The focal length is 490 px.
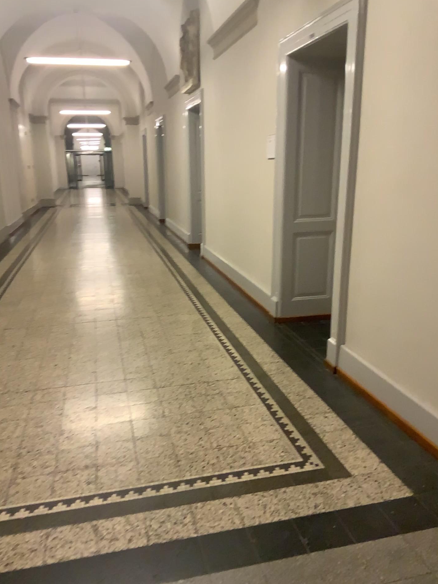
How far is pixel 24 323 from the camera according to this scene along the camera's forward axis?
4626 millimetres

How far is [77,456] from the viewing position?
2.55 m

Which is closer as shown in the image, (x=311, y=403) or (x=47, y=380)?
(x=311, y=403)

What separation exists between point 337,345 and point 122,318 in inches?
83.7

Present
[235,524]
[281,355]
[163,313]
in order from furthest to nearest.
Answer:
[163,313] > [281,355] > [235,524]

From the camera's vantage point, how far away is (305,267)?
4624mm

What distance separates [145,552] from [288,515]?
0.62 metres

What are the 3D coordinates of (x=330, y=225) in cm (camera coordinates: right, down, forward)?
(105, -63, 464)

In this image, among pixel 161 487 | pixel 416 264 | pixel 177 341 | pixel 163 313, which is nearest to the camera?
pixel 161 487

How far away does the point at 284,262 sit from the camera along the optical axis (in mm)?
4506

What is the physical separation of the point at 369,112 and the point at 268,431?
2018 mm

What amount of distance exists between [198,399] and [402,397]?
1240 mm

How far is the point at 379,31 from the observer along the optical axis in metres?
2.85

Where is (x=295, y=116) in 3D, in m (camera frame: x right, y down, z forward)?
(0.66, -1.51, 4.21)

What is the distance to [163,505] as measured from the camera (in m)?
2.19

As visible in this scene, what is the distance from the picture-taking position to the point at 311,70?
416cm

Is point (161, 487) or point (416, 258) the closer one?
point (161, 487)

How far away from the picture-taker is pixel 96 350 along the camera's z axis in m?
3.97

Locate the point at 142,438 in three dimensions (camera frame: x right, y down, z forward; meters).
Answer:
(-0.42, 0.81, 2.72)

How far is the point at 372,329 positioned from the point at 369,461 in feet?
3.16

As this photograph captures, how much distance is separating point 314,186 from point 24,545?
357 cm

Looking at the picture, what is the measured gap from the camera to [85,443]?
267 cm

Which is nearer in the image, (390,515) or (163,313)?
(390,515)
